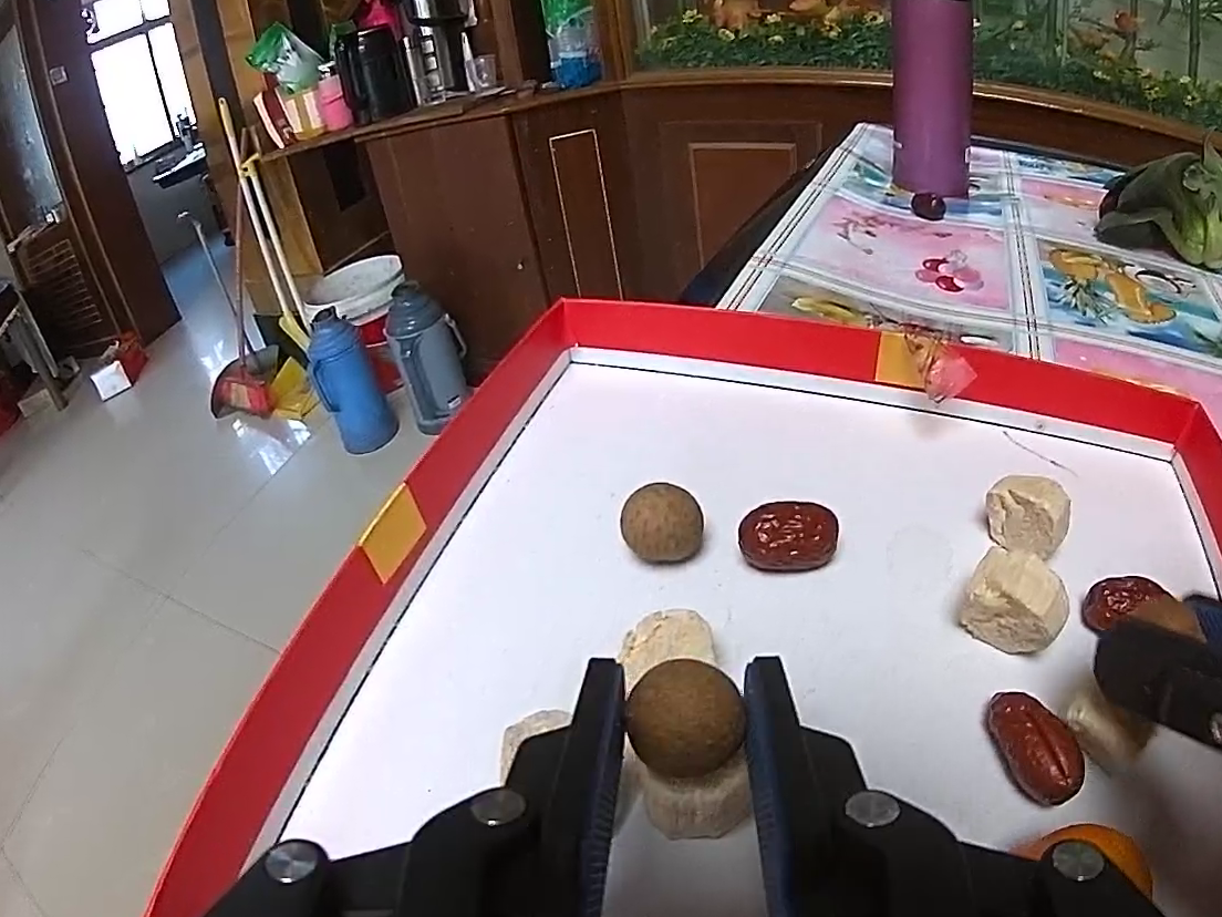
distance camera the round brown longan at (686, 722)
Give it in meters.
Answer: 0.107m
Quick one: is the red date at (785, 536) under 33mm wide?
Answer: Yes
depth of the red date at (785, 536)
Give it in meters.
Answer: 0.183m
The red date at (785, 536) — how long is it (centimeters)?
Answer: 2.8cm
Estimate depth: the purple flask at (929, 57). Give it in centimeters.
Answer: 38.8cm
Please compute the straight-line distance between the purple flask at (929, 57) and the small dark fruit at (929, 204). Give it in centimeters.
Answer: 11.9cm
